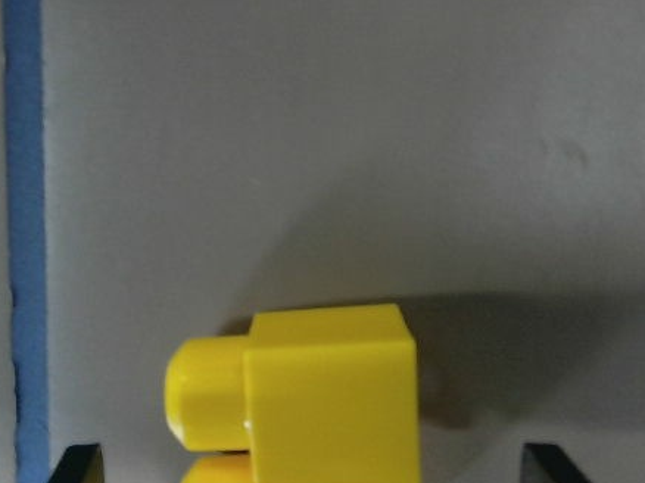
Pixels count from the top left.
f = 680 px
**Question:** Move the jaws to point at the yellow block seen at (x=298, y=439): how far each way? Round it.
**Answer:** left 0 cm and up 1 cm

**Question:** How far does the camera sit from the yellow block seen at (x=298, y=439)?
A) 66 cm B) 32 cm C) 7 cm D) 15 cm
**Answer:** D

